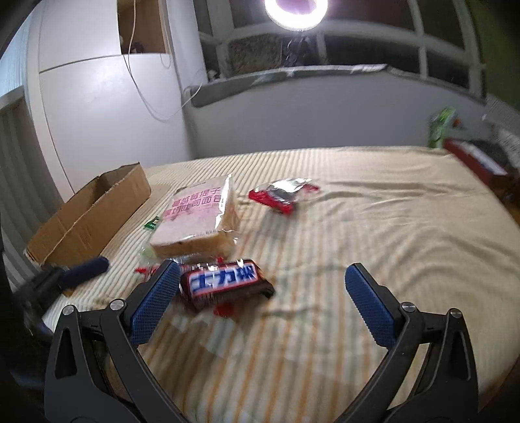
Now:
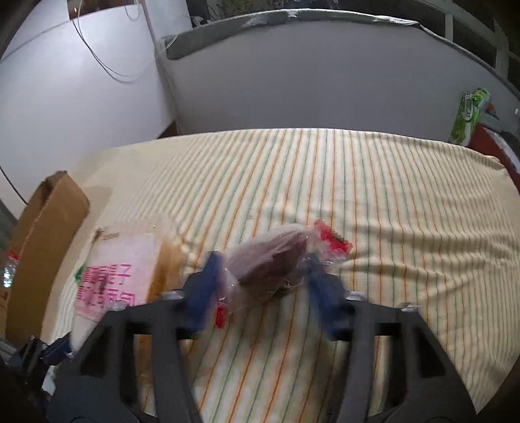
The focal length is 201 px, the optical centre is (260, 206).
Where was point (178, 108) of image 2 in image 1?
[197, 149]
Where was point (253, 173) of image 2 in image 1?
[274, 169]
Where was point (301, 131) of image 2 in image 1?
[299, 151]
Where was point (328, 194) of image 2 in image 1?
[316, 173]
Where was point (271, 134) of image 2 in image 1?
[281, 153]
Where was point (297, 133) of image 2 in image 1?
[297, 152]
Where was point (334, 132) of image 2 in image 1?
[319, 150]
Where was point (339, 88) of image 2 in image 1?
[328, 131]
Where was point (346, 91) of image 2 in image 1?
[334, 132]
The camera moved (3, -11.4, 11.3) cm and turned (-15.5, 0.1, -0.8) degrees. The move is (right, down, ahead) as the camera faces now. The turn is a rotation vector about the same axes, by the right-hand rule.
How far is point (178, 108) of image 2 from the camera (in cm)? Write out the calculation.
Match in image 1: (197, 149)
Lens distortion: too large to triangulate
Depth ≈ 66.3 cm
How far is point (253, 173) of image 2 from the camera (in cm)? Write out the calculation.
Match in image 1: (274, 169)
Lens distortion: small
With the camera's turn undone = (274, 169) rotated by (15.5, -0.1, 0.8) degrees = (276, 109)
Parallax in y = 109 - 173 = -64 px
Pixels from centre = 109 - 206 = -97 px
Depth = (focal length × move down - pixels from centre × move ahead) / parallax = (201 × (-11.4) - (-97) × 11.3) / (-64) = (-2291.4 - (-1096.1)) / (-64) = -1195.3 / (-64) = 18.7 cm
